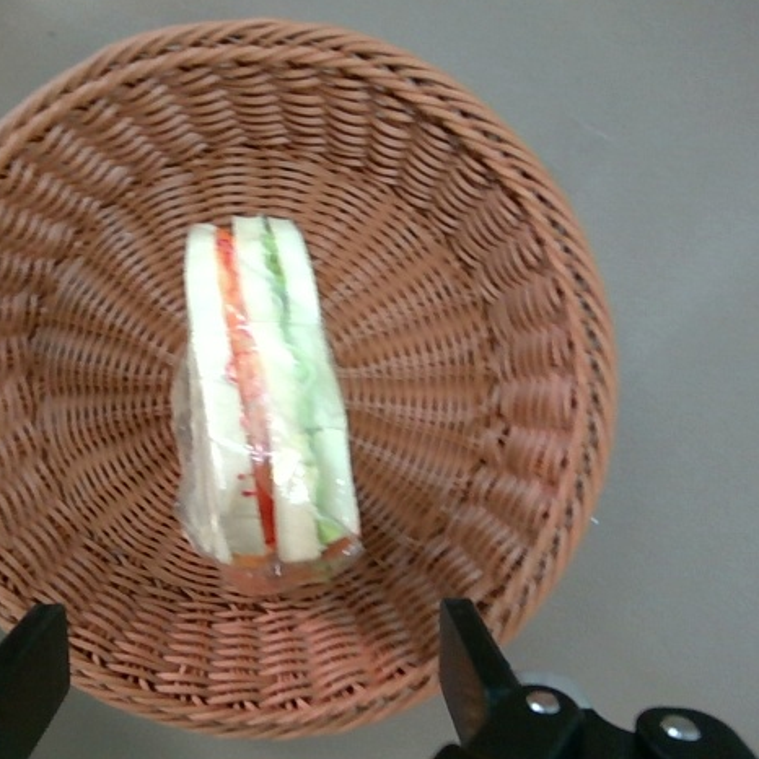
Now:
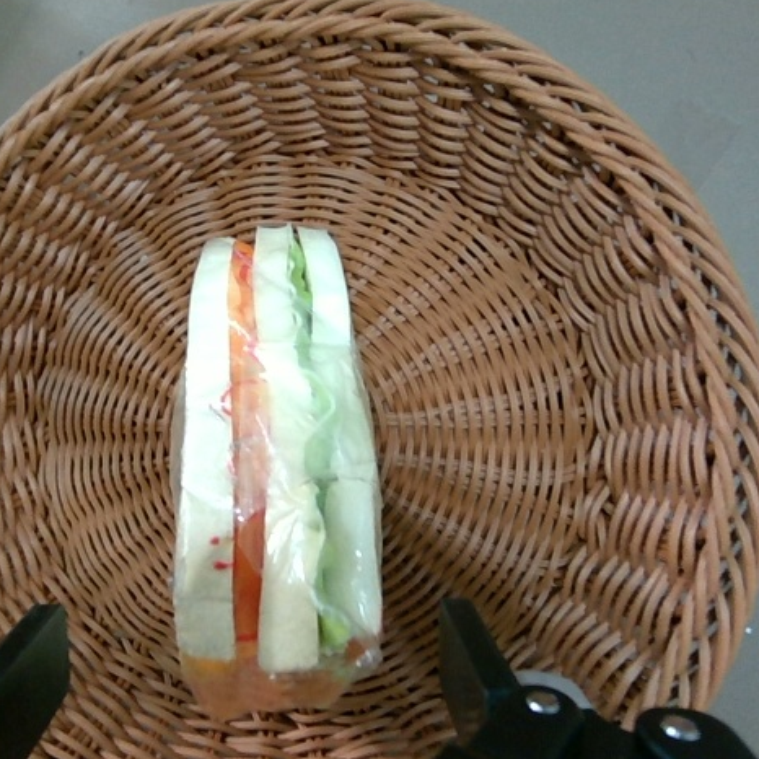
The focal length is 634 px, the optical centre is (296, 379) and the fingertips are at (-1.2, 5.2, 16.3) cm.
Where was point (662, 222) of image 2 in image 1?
[548, 231]
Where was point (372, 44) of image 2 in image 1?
[333, 71]
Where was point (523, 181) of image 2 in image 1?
[448, 186]
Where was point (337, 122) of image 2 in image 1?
[298, 126]
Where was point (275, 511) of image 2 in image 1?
[279, 453]
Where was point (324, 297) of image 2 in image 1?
[296, 281]
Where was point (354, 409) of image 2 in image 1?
[327, 375]
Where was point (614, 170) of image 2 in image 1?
[517, 190]
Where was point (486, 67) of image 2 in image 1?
[425, 102]
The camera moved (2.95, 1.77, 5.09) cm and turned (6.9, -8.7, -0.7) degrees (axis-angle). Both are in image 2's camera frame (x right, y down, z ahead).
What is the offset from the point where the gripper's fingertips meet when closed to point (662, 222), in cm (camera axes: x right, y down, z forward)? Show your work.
Match in image 1: (548, 231)
Lens distortion: small
Without the rotation = (548, 231) rotated by (-6.9, 8.7, 0.7) degrees = (662, 306)
Disparity in y = 306 - 222 = 84 px
Pixels from centre = 306 - 379 = -73 px
Depth = (focal length × move down - pixels from centre × move ahead) / disparity = (634 × 1.77 - (-73) × 5.09) / 84 = (1122.18 - (-371.57)) / 84 = 1493.75 / 84 = 17.8 cm
Right of the camera = (x - centre x) × depth / focal length = (662 - 296) × 17.8 / 634 = 10.3 cm
Down from the camera = (y - centre y) × depth / focal length = (222 - 379) × 17.8 / 634 = -4.4 cm
From the fingertips = (right, down, depth) - fingertips = (10.3, -4.4, 17.8) - (-1.2, 5.2, 16.3) = (11.5, -9.6, 1.5) cm
Would closing now pinch that exact spot? no
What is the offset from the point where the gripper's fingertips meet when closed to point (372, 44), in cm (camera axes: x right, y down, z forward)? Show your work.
Match in image 1: (333, 71)
Lens distortion: small
Without the rotation = (333, 71) rotated by (-6.9, 8.7, 0.7) degrees = (430, 157)
Disparity in y = 157 - 44 = 113 px
Pixels from centre = 157 - 379 = -222 px
Depth = (focal length × move down - pixels from centre × move ahead) / disparity = (634 × 1.77 - (-222) × 5.09) / 113 = (1122.18 - (-1129.98)) / 113 = 2252.16 / 113 = 19.9 cm
Right of the camera = (x - centre x) × depth / focal length = (372 - 296) × 19.9 / 634 = 2.4 cm
Down from the camera = (y - centre y) × depth / focal length = (44 - 379) × 19.9 / 634 = -10.5 cm
From the fingertips = (right, down, depth) - fingertips = (2.4, -10.5, 19.9) - (-1.2, 5.2, 16.3) = (3.6, -15.7, 3.6) cm
Would closing now pinch that exact spot? no
